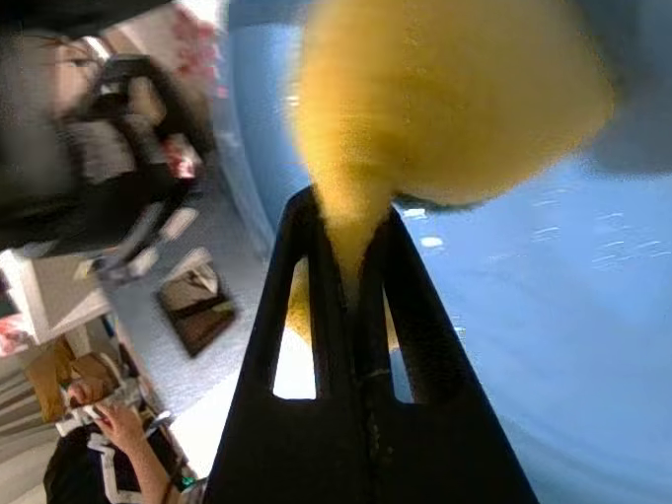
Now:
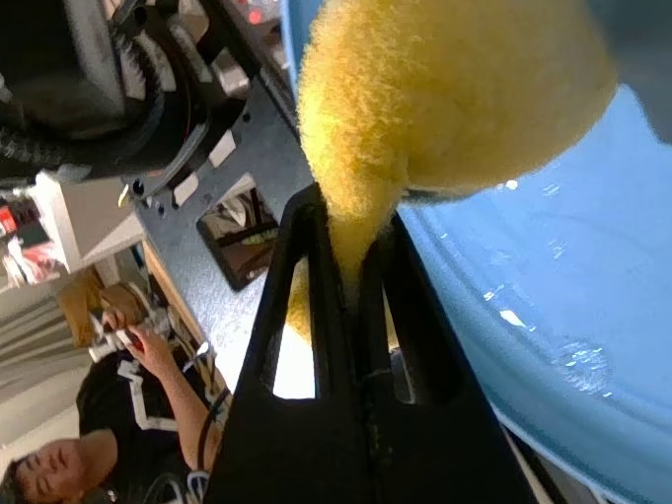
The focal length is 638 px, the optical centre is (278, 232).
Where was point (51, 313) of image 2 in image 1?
[18, 387]
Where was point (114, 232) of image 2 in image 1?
[83, 302]
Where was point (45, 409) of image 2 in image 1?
[11, 490]
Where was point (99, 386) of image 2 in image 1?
[66, 466]
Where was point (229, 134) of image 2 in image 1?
[183, 211]
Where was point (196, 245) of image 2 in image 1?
[156, 316]
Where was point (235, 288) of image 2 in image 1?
[192, 355]
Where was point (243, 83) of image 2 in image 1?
[196, 166]
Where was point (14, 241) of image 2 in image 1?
out of view
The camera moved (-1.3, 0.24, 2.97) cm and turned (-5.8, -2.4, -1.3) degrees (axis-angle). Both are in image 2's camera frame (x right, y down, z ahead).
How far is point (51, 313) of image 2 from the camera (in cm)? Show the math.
In image 1: (18, 387)
Lens distortion: small
Without the rotation = (18, 387) rotated by (5.8, 2.4, 1.3) degrees = (51, 313)
Parallax in x = 51 − 51 = 0 px, too small to triangulate
Estimated depth ≈ 383.9 cm
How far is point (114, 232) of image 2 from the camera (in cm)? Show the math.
In image 1: (83, 302)
Lens distortion: small
Without the rotation = (83, 302) rotated by (5.8, 2.4, 1.3) degrees = (112, 233)
Parallax in x = 112 − 114 = -2 px, too small to triangulate
Estimated depth ≈ 160.5 cm
